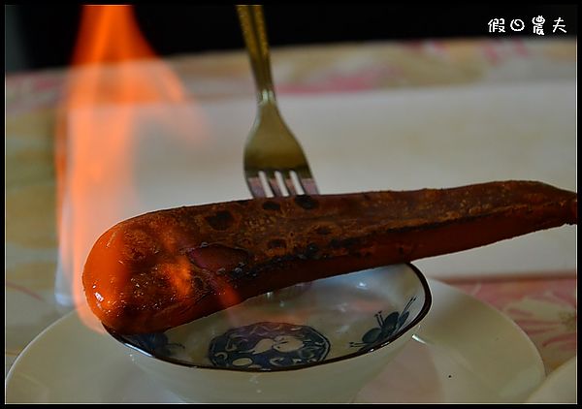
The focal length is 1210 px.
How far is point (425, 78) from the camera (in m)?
0.657
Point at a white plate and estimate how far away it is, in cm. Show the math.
Pixel: (417, 374)
Opposite edges: (10, 374), (537, 355)
Size in the image = √((537 - 10)² + (374 - 355)²) = 527 px
True size ≈ 15.3 cm
Distance = focal length · true size / size in the image = 1210 · 15.3 / 527 = 35.1 cm
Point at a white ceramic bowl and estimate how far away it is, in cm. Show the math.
Pixel: (292, 340)
Opposite edges: (146, 372), (429, 305)
Size in the image = √((429 - 146)² + (372 - 305)²) = 291 px
True size ≈ 8.4 cm
Distance = focal length · true size / size in the image = 1210 · 8.4 / 291 = 34.9 cm
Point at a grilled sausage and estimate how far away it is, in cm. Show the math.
Pixel: (296, 243)
Opposite edges: (82, 278), (575, 193)
Size in the image = √((575 - 82)² + (278 - 193)²) = 500 px
True size ≈ 14.2 cm
Distance = focal length · true size / size in the image = 1210 · 14.2 / 500 = 34.4 cm
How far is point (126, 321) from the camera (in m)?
0.317
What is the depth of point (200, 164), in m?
0.536
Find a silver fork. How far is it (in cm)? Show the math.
Pixel: (270, 127)
Opposite edges: (248, 5), (283, 195)
Size in the image = √((283 - 248)² + (195 - 5)²) = 193 px
True size ≈ 6.9 cm
Distance = focal length · true size / size in the image = 1210 · 6.9 / 193 = 43.3 cm
